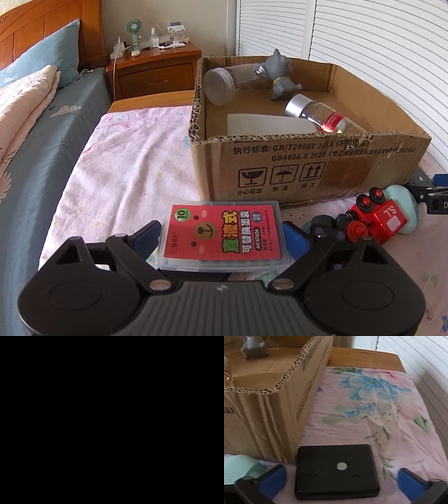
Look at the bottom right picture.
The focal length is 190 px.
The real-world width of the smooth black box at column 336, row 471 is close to 0.07 m.
